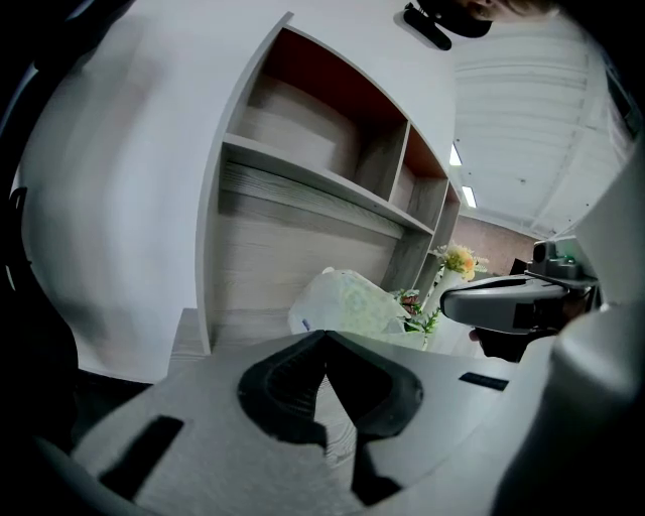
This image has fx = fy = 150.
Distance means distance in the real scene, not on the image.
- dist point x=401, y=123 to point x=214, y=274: 53.9cm.
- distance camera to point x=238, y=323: 31.0cm.
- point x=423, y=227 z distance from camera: 40.7cm.
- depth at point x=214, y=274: 29.1cm.
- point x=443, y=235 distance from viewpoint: 62.1cm.
